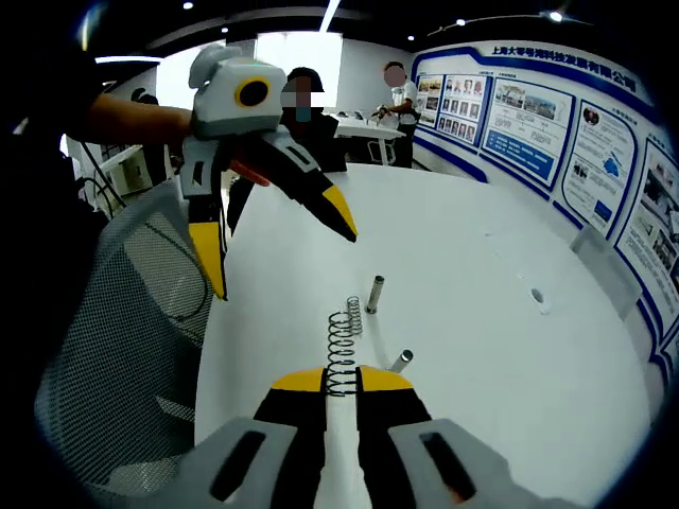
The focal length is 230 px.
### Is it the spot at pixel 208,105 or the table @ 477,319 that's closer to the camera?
the spot at pixel 208,105

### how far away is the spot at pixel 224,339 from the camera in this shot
23.3 centimeters

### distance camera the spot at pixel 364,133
193.9 centimeters

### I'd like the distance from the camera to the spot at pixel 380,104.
378.7 centimeters

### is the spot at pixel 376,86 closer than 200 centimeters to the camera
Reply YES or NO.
NO

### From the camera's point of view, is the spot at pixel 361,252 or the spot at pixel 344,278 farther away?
the spot at pixel 361,252

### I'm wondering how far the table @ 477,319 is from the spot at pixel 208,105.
40.8 centimeters

